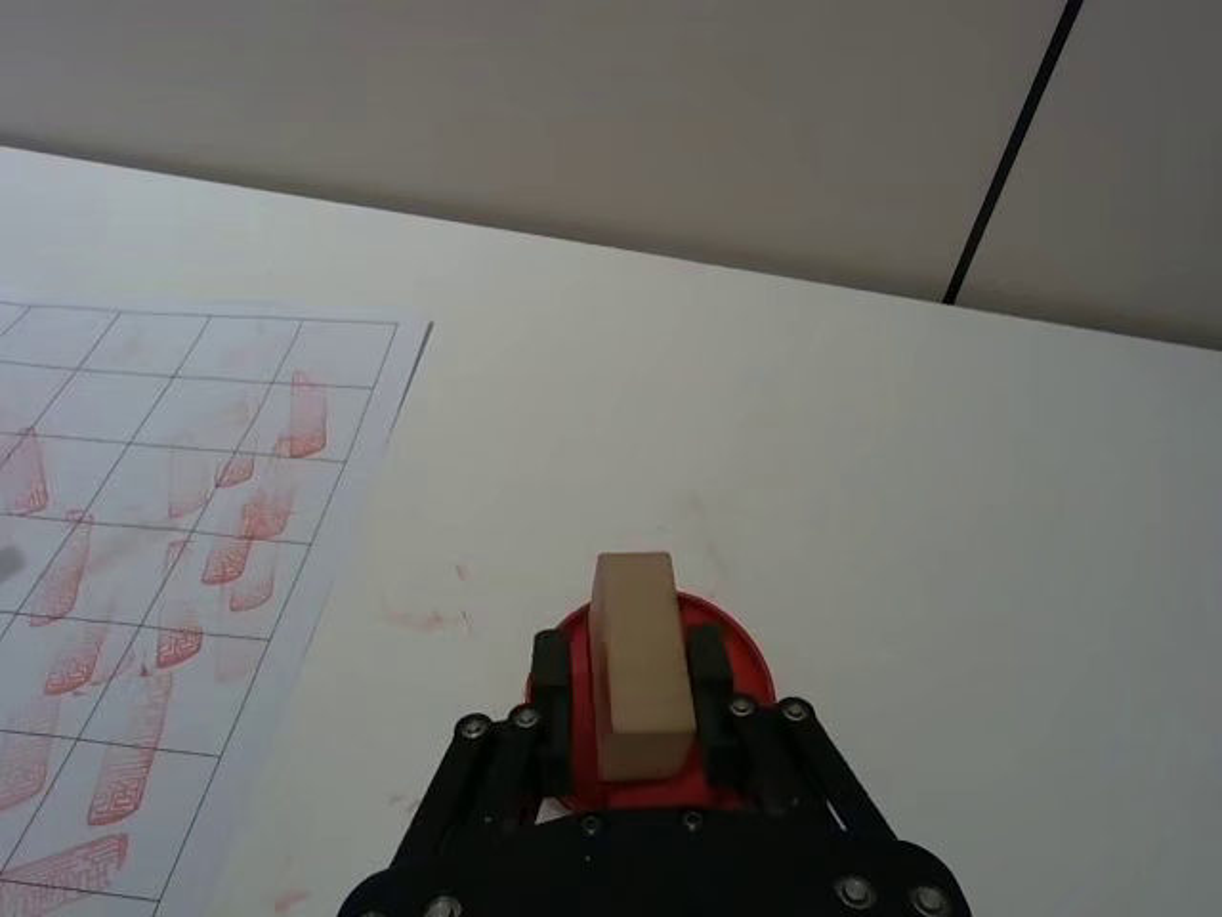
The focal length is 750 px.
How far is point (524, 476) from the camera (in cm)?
25.1
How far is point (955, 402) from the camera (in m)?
0.272
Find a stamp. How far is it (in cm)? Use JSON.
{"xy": [634, 660], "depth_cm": 15.8}
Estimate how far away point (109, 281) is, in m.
0.298
